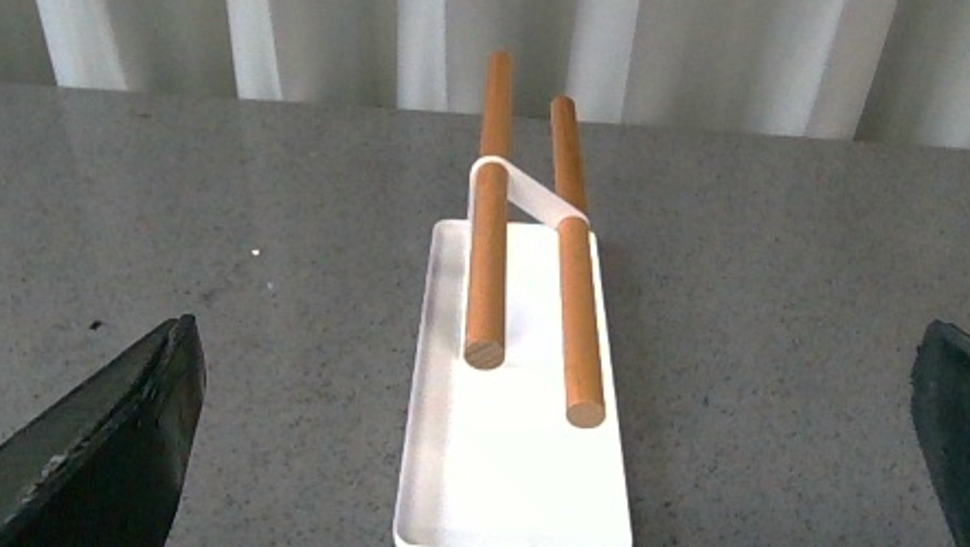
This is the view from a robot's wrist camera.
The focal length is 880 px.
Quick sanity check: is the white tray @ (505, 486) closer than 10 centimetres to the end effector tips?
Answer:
No
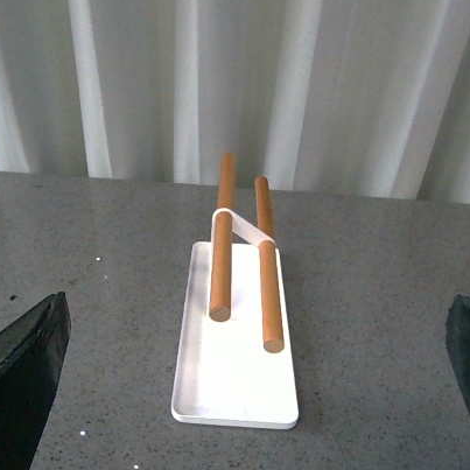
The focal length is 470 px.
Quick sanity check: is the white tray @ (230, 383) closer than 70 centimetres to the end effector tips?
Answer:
Yes
